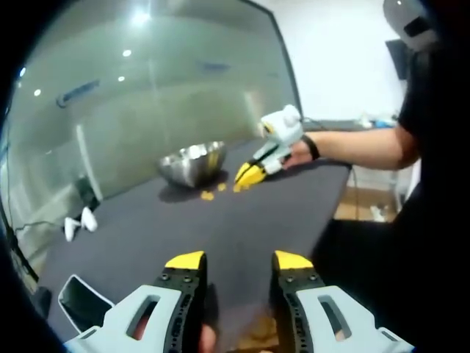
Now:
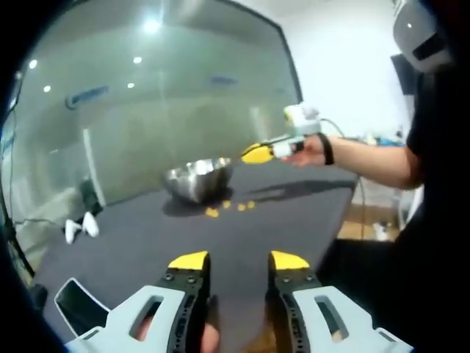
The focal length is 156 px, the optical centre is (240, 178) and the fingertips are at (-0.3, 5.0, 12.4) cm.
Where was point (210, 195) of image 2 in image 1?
[204, 178]
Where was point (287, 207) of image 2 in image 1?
[282, 187]
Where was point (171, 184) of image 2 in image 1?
[165, 171]
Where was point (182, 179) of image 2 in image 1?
[176, 165]
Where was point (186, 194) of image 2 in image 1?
[180, 179]
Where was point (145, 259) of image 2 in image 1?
[143, 250]
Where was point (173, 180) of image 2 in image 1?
[167, 166]
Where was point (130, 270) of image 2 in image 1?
[130, 262]
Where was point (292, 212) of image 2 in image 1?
[287, 192]
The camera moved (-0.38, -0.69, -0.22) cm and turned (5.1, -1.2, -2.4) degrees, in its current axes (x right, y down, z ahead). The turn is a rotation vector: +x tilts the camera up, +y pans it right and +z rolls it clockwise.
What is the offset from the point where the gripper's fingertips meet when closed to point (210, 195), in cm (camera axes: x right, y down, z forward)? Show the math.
Same point in image 1: (204, 178)
Lens distortion: small
Without the rotation = (204, 178) rotated by (-5.1, 1.2, 2.4) degrees = (207, 190)
Parallax in y = 190 - 195 = -5 px, too small to triangulate
Depth: about 36.4 cm
Right of the camera = (x - centre x) * depth / focal length = (210 - 240) * 36.4 / 156 = -7.0 cm
Down from the camera = (y - centre y) * depth / focal length = (195 - 178) * 36.4 / 156 = 4.0 cm
From the fingertips = (right, down, depth) - fingertips = (-7.0, 4.0, 36.4) - (-0.3, 5.0, 12.4) = (-6.7, -1.0, 24.0) cm
Would the fingertips close on that exact spot? no
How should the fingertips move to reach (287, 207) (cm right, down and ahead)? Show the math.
Same point in image 1: (282, 187)
Lens distortion: small
Without the rotation = (282, 187) rotated by (-5.1, 1.2, 2.4) degrees = (285, 203)
Parallax in y = 203 - 207 = -4 px, too small to triangulate
Depth: about 29.6 cm
Right of the camera: about 9.3 cm
Down from the camera: about 5.6 cm
From the fingertips = (right, down, depth) - fingertips = (9.3, 5.6, 29.6) - (-0.3, 5.0, 12.4) = (9.6, 0.6, 17.2) cm
Would the fingertips close on that exact spot? no
